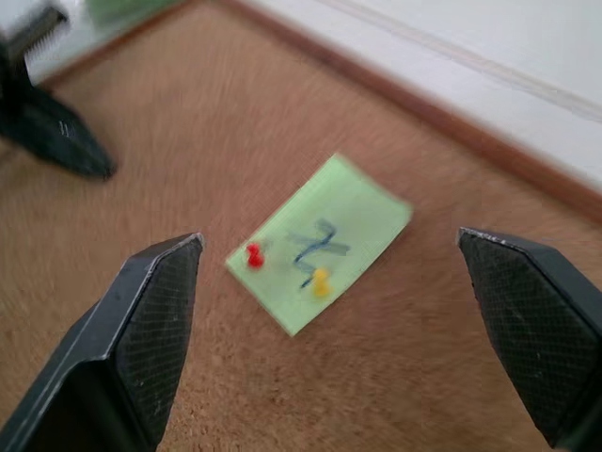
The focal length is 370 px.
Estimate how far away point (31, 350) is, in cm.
16.9
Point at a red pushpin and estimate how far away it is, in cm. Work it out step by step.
Position in the image: (256, 261)
Endpoints: (254, 243), (256, 268)
Size in pixels = √((256 − 254)² + (268 − 243)²) = 25 px
Real size ≈ 1.2 cm
Distance = focal length × real size / size in pixels = 370 × 1.2 / 25 = 17.8 cm
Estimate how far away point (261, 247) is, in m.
0.177
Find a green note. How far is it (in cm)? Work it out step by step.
Position in the image: (341, 198)
Endpoints: (259, 300), (377, 186)
Size in pixels = √((377 − 259)² + (300 − 186)²) = 164 px
Real size ≈ 8.0 cm
Distance = focal length × real size / size in pixels = 370 × 8.0 / 164 = 18.0 cm
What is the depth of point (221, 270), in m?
0.175
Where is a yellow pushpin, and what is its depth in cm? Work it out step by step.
Position in the image: (323, 287)
Endpoints: (320, 268), (323, 295)
Size in pixels = √((323 − 320)² + (295 − 268)²) = 27 px
Real size ≈ 1.2 cm
Distance = focal length × real size / size in pixels = 370 × 1.2 / 27 = 16.4 cm
